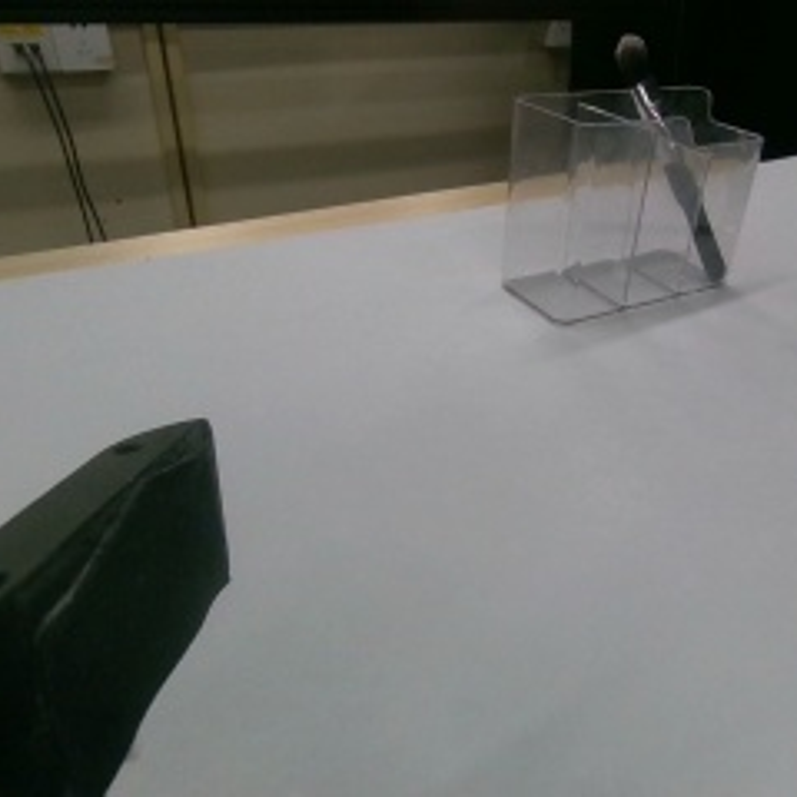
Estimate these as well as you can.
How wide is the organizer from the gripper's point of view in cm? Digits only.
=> 13.1
